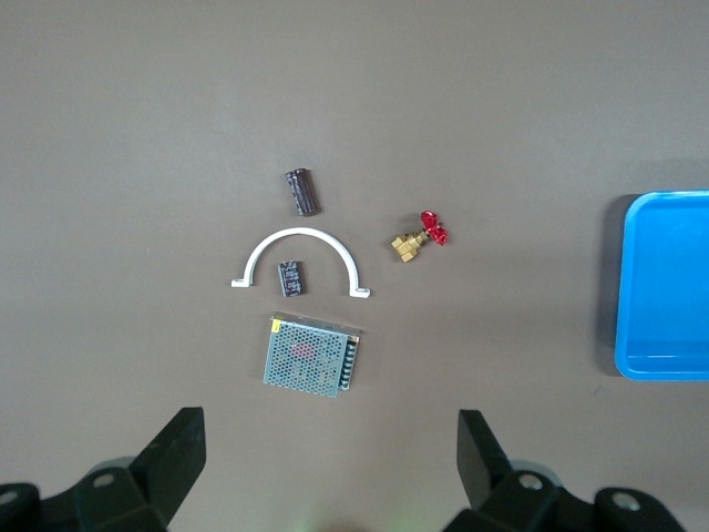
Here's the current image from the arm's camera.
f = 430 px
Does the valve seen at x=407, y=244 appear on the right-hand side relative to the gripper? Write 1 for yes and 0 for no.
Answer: 1
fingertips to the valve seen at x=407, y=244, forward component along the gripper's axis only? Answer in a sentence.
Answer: The gripper's remaining advance to be level with the valve seen at x=407, y=244 is 43.8 centimetres.
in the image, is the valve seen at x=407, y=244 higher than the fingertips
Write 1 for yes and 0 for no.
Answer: 1.
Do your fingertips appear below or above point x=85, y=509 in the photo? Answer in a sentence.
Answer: The fingertips appear above point x=85, y=509 in the photo.
